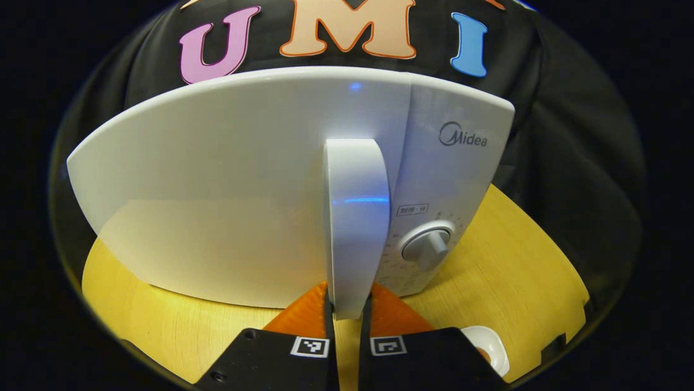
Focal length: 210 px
Operator: I'd like to know which is nearer the camera: the point at (321, 72) or the point at (238, 176).
Robot: point at (321, 72)
Operator: Okay, the point at (343, 266) versus the point at (443, 274): which one's closer to the camera?
Robot: point at (343, 266)
Operator: I'm checking: the point at (199, 233) further than 2 inches from the camera? Answer yes or no.
Robot: Yes
Operator: What distance is the point at (279, 215) from the camera at (inches)? Just the number.
Robot: 4.0
